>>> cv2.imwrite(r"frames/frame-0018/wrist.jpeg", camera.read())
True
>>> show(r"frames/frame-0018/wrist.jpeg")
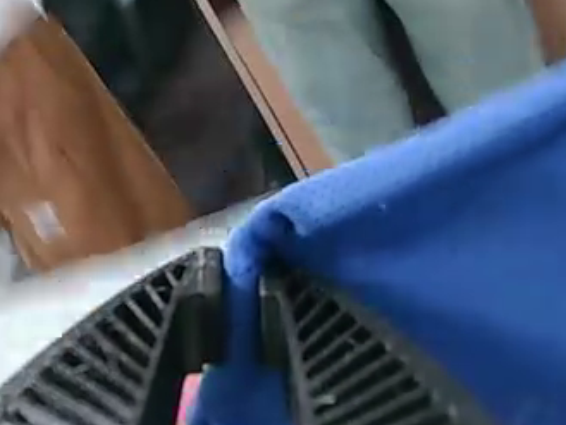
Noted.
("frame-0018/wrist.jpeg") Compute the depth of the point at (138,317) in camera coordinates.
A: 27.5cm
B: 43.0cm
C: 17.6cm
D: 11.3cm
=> D: 11.3cm
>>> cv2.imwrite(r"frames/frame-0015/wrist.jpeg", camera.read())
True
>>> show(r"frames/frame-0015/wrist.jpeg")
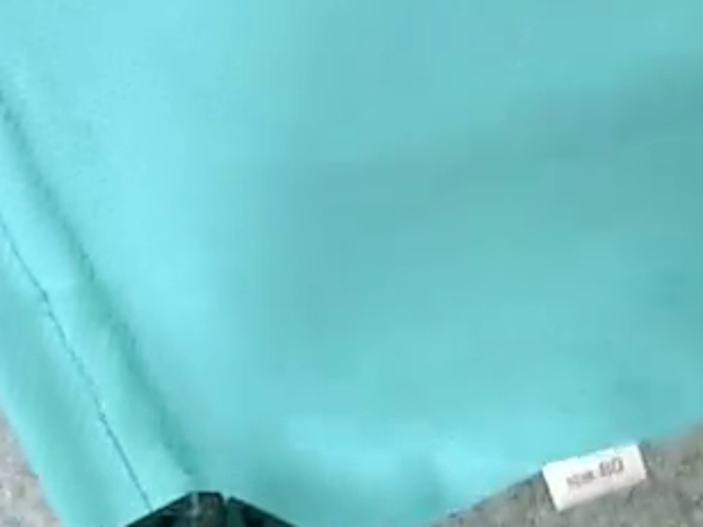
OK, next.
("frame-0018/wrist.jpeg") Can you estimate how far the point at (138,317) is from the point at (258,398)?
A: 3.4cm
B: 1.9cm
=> A: 3.4cm
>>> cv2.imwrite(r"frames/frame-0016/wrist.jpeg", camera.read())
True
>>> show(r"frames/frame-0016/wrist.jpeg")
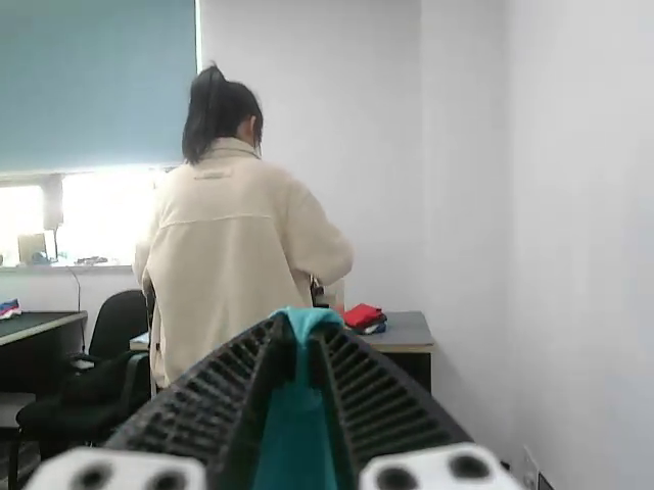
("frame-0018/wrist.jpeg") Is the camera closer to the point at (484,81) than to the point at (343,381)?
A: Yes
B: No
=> B: No
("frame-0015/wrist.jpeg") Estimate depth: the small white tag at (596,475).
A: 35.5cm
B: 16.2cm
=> B: 16.2cm
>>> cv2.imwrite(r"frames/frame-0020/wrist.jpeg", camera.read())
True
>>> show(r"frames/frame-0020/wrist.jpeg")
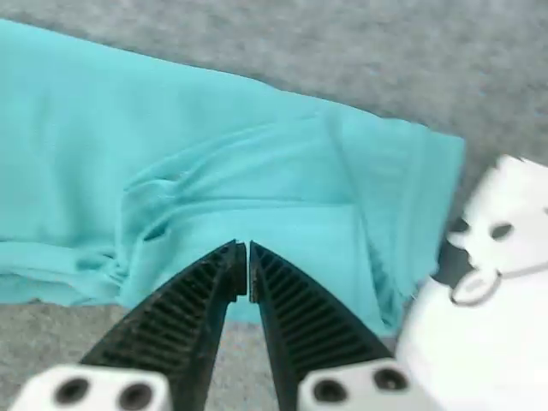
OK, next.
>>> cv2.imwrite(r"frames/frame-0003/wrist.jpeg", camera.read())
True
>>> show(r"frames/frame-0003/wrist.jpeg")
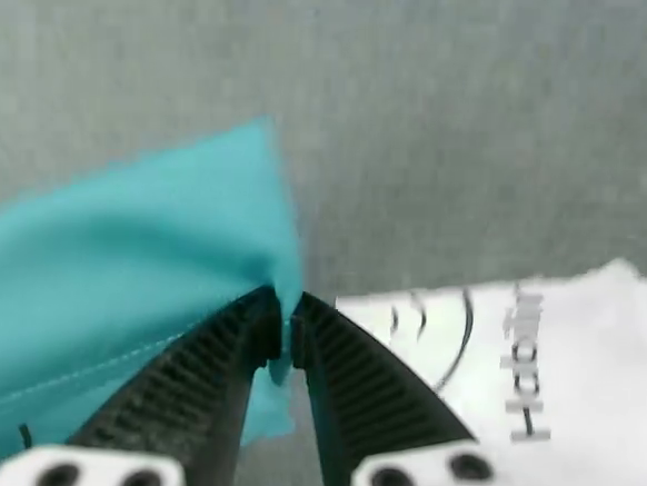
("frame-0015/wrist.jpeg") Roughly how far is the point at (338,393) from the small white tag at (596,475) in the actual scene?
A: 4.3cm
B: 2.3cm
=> A: 4.3cm
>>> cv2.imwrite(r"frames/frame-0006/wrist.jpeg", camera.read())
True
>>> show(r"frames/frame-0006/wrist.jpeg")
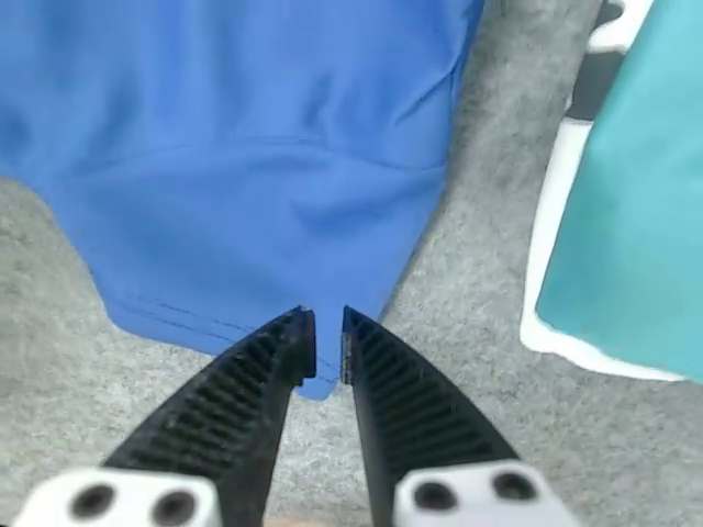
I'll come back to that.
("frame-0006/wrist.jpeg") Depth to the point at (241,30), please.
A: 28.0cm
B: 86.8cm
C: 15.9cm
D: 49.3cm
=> C: 15.9cm
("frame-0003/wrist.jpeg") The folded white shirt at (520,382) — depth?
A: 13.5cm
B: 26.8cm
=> B: 26.8cm
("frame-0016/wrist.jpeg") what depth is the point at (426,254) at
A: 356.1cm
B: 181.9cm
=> B: 181.9cm
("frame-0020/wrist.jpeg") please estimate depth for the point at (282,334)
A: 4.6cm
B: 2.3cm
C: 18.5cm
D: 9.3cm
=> D: 9.3cm
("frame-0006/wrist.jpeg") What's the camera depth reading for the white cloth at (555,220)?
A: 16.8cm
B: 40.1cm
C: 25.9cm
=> A: 16.8cm
